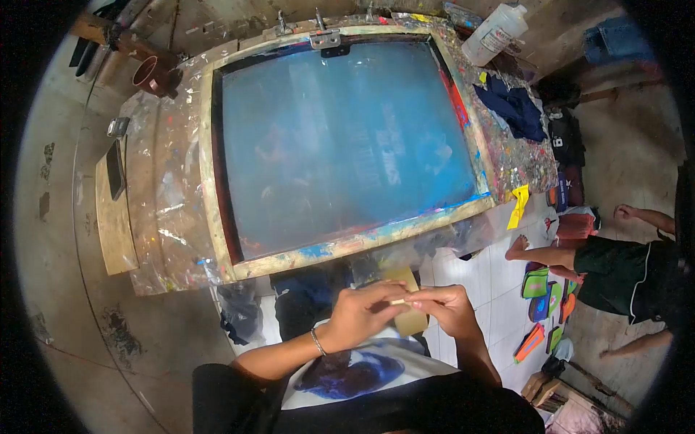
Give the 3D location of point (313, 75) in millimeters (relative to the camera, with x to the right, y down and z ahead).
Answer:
(-85, -286, 380)

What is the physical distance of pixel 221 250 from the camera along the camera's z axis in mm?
324

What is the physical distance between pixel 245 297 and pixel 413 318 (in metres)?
0.91

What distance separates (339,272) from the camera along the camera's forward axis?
1.571ft

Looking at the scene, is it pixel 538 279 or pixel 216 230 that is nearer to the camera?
pixel 216 230

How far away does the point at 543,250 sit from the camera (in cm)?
128.2

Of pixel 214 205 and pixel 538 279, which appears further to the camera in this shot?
pixel 538 279

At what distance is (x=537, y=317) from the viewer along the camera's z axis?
1.26 m

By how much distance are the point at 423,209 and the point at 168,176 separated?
0.54 metres

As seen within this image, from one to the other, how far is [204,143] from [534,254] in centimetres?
193.8

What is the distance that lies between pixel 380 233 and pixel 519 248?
1.39 metres

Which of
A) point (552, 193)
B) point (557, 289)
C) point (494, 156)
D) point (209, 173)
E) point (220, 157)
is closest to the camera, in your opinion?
point (209, 173)

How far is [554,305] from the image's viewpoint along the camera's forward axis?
4.309ft

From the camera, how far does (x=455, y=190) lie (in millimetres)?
411

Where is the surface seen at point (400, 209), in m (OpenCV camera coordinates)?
(0.082, -0.012, 0.397)

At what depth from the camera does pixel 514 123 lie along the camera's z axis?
0.44 m

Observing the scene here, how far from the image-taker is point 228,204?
35.3 cm

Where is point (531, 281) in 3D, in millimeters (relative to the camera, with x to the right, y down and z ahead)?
(1346, 495, 1245)

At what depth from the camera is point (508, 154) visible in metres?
0.43

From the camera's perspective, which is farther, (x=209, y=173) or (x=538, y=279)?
(x=538, y=279)

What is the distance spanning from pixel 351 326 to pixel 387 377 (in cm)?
8.5

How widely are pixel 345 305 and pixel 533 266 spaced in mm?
1707

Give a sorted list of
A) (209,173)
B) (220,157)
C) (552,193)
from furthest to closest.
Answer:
(552,193) → (220,157) → (209,173)
